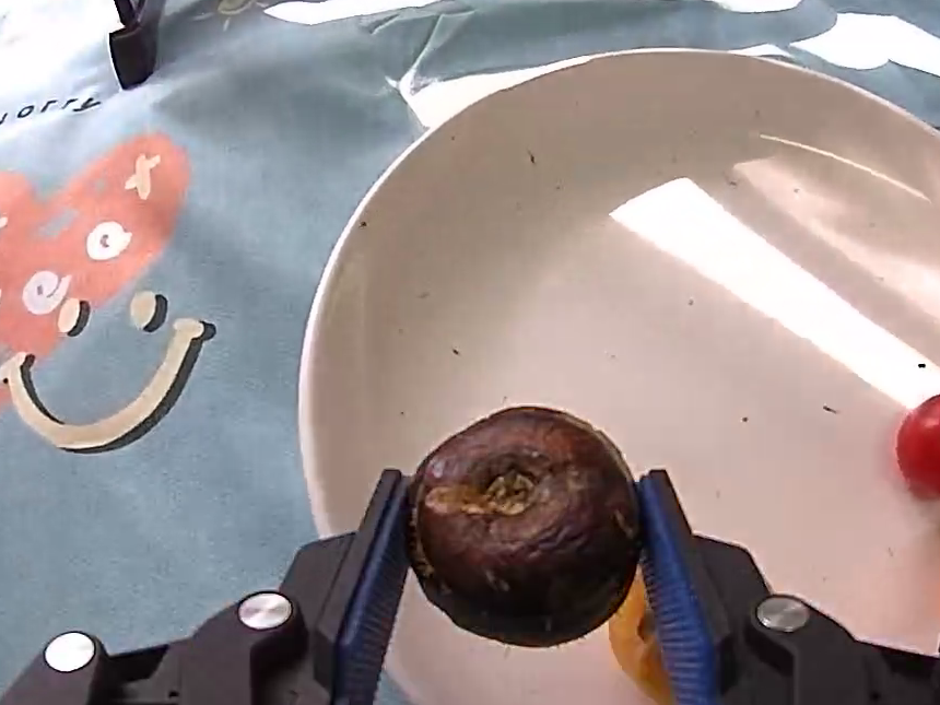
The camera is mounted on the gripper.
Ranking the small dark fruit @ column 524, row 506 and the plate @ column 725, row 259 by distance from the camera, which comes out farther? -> Farther: the plate
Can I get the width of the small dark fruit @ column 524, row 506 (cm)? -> Probably around 3.8 cm.
